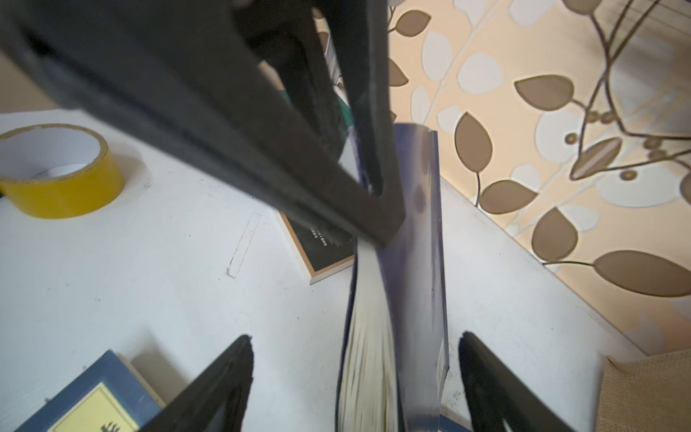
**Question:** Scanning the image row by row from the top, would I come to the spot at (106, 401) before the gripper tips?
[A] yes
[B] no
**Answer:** [B] no

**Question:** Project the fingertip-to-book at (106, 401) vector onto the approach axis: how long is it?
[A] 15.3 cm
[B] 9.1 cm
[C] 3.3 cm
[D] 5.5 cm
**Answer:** [C] 3.3 cm

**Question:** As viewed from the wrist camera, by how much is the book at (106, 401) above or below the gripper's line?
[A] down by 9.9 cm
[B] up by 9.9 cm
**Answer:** [A] down by 9.9 cm

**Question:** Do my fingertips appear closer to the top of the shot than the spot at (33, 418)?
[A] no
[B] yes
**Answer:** [B] yes

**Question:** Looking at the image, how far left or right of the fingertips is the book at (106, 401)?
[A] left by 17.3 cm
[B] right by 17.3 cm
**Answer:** [A] left by 17.3 cm

